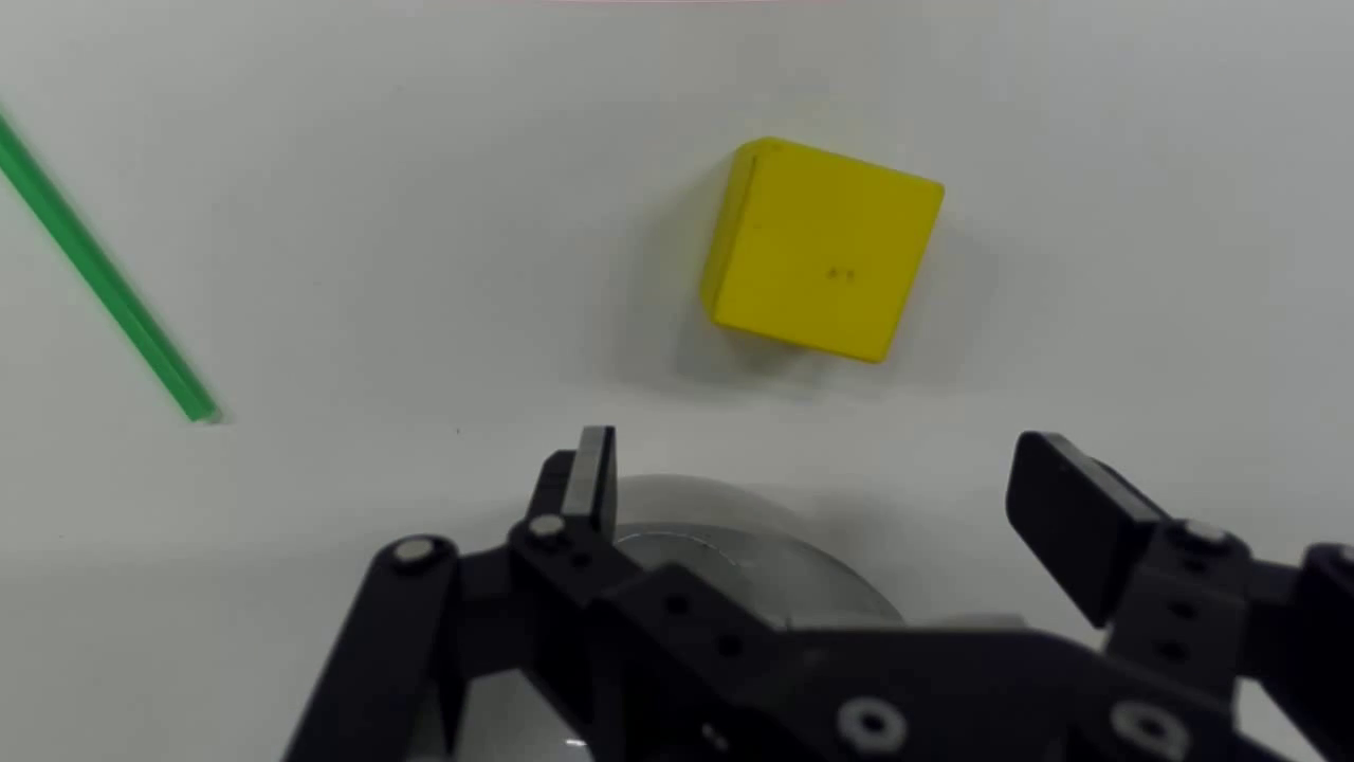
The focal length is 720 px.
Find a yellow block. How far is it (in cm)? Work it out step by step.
Pixel: (825, 218)
Edge pixels: (794, 342), (844, 156)
Apparent size = sqrt((844 - 794)**2 + (342 - 156)**2) = 193 px
Physical size ~ 4.9 cm
Distance = focal length * physical size / apparent size = 720 * 4.9 / 193 = 18.3 cm
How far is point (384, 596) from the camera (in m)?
0.099
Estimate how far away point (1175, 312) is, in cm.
24.4
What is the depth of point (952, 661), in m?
0.084
